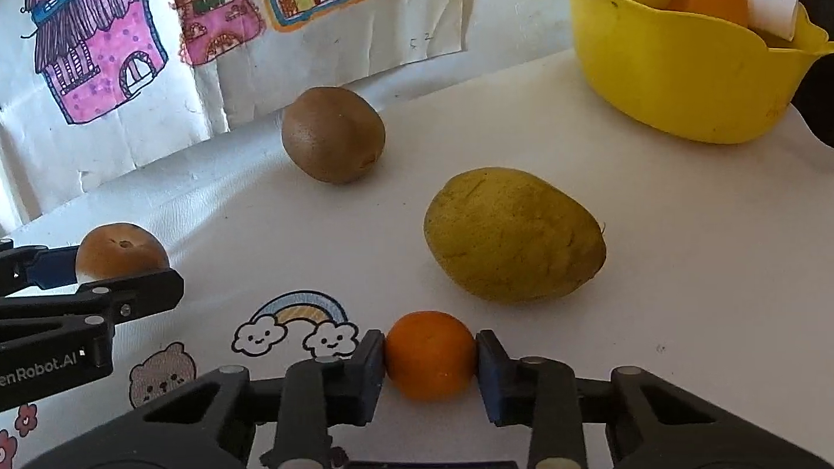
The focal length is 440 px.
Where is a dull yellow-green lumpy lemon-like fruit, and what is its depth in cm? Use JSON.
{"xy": [505, 234], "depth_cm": 15.4}
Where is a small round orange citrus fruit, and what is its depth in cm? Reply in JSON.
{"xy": [430, 351], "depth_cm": 13.2}
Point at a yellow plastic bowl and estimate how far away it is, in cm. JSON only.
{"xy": [697, 77], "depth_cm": 20.0}
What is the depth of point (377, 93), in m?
0.290
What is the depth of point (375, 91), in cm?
28.9
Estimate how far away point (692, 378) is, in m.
0.151
